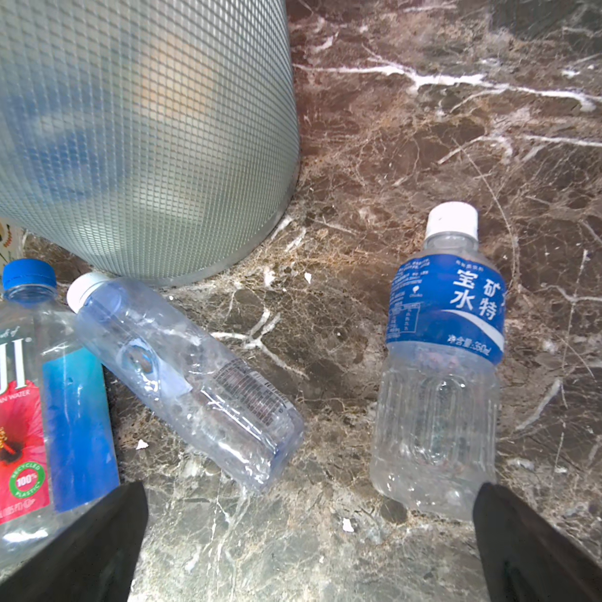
Relative to the white cap at (x=453, y=216), which way is the blue-labelled bottle at (x=219, y=404) in the photo: right or left?
A. left
B. right
A
Which way does the white cap at (x=453, y=216) have to go in the picture to reach the blue-labelled bottle at (x=219, y=404)? Up or down?
A. up
B. down
B
Would the fingertips overshoot the blue-labelled bottle at (x=219, y=404) if the gripper advanced 10 centimeters?
A. No
B. Yes
B
